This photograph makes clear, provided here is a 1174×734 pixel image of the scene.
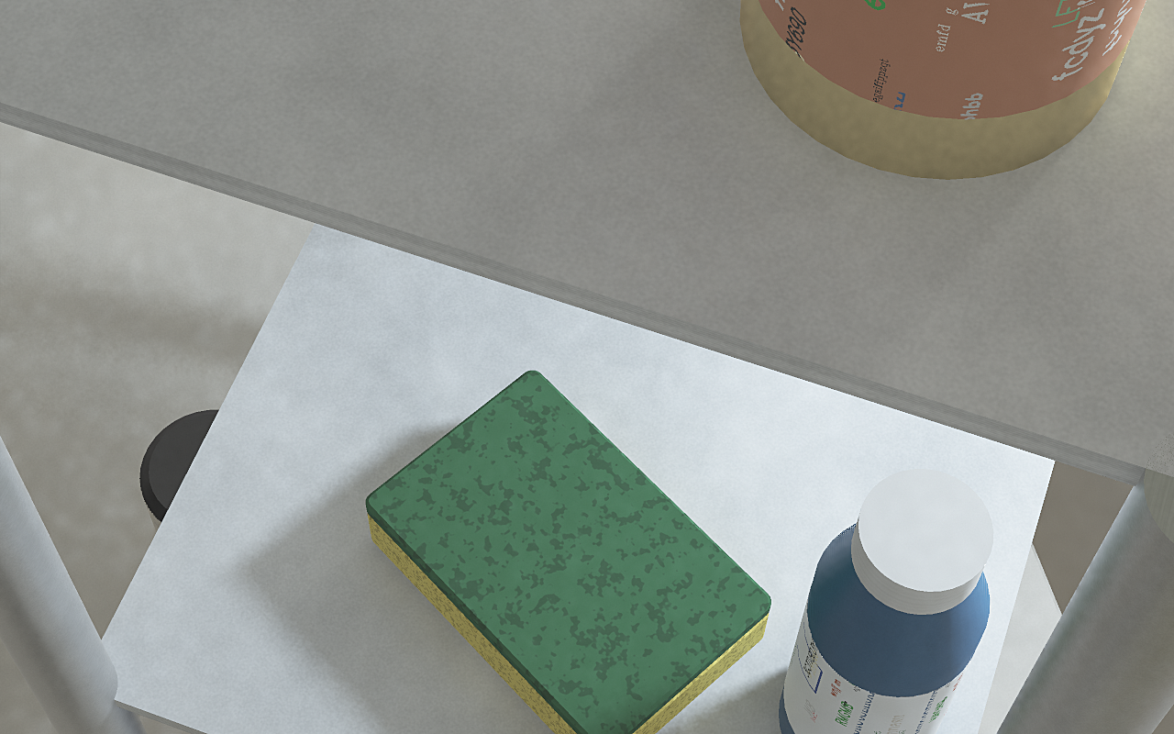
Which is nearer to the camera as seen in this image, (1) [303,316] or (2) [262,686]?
(2) [262,686]

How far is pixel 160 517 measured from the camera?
77.5cm

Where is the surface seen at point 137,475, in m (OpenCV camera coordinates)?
(-0.200, 0.048, 0.929)

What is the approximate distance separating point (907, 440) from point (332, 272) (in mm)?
180

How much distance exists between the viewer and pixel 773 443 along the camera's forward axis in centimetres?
61.0

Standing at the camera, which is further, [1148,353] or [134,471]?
[134,471]

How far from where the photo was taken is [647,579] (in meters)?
0.561

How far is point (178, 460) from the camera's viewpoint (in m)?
0.783

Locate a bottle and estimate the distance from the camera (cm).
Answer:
[892,612], 47.2 cm

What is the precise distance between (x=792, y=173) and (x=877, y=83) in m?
0.022

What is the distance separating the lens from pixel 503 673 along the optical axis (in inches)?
22.34

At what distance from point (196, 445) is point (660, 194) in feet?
1.673

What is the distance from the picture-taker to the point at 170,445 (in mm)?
786

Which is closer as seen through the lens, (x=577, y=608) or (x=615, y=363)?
(x=577, y=608)

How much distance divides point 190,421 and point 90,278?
8.41 inches

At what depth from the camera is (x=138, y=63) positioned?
31.5 cm

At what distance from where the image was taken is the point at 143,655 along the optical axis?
57.5 cm

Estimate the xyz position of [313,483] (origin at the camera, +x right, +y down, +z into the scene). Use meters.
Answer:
(-0.079, 0.033, 0.601)
